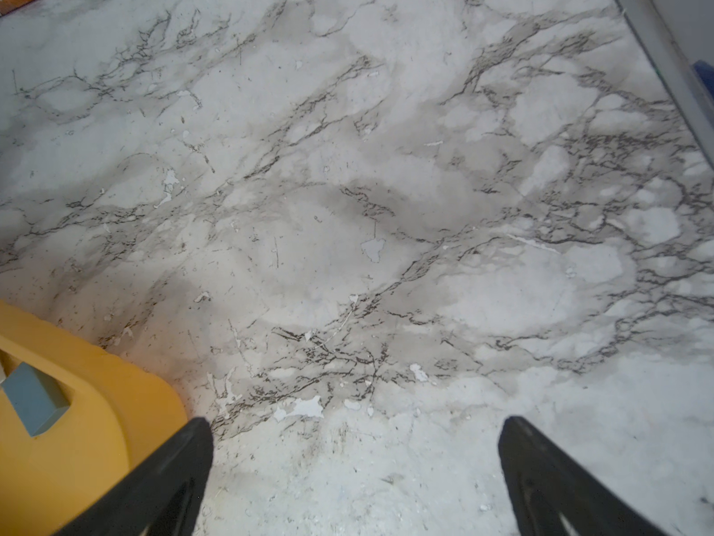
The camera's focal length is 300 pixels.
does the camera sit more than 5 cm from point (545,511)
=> Yes
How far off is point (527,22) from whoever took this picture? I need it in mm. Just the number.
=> 217
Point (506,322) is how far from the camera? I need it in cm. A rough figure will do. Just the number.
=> 19
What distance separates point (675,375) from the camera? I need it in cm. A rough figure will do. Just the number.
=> 18
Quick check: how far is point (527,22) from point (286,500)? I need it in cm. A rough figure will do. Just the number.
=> 34
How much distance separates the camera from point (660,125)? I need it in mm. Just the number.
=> 199
